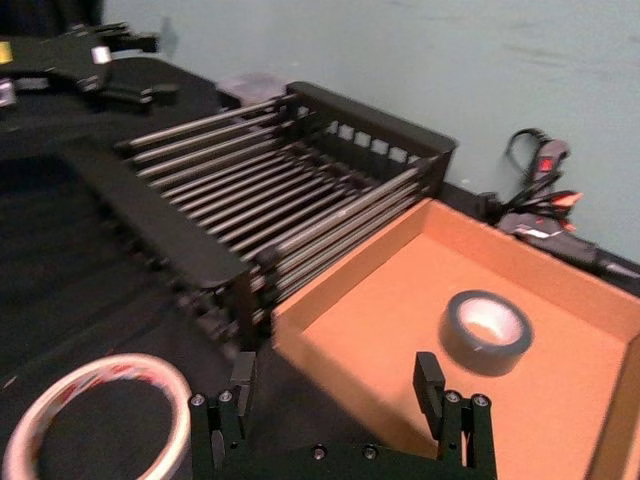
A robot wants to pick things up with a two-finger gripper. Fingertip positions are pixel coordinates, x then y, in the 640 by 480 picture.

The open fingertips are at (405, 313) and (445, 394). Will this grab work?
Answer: No

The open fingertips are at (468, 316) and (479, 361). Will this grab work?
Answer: No

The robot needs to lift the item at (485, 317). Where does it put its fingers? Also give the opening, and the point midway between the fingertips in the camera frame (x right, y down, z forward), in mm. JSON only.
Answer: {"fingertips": [[429, 311], [536, 368]], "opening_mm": 82, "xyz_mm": [116, 68, 289]}

